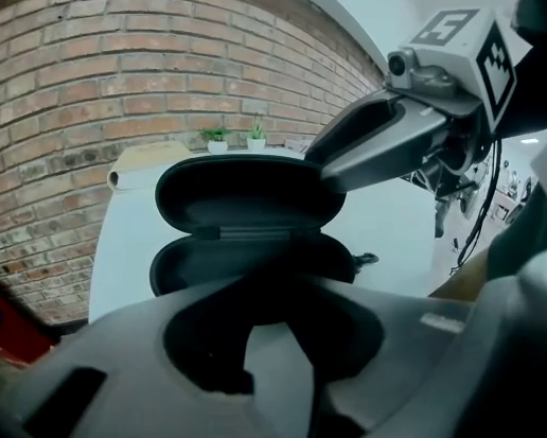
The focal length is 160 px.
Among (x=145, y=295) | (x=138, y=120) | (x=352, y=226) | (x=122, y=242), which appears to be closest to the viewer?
(x=145, y=295)

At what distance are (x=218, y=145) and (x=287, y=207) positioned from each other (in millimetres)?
411

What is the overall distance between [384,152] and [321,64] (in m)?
0.852

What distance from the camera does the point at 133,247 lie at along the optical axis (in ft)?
0.462

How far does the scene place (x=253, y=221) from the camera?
0.409ft

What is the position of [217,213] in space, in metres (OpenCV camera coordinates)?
(-0.043, -0.004, 0.119)

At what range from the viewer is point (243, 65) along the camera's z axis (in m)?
0.380

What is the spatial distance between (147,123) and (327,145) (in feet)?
1.568

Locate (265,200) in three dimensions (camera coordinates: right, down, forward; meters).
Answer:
(-0.006, -0.014, 0.122)

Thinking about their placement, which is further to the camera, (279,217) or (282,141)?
(282,141)

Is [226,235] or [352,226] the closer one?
[226,235]

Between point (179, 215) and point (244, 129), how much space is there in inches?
20.44

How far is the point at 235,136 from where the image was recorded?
513 millimetres

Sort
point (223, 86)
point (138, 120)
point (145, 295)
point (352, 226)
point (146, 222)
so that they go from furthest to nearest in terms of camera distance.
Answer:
1. point (223, 86)
2. point (138, 120)
3. point (352, 226)
4. point (146, 222)
5. point (145, 295)

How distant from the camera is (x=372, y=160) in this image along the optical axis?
8.9 centimetres

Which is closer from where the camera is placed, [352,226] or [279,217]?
[279,217]

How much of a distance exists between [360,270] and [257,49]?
680 millimetres

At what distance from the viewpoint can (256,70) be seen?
0.415 m

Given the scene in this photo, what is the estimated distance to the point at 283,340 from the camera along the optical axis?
10.2 cm

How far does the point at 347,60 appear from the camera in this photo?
624 mm

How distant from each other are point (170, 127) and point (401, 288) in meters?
0.597

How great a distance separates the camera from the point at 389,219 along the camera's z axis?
26.5cm

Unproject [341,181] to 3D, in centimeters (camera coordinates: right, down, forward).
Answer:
(4.8, -2.5, 10.6)
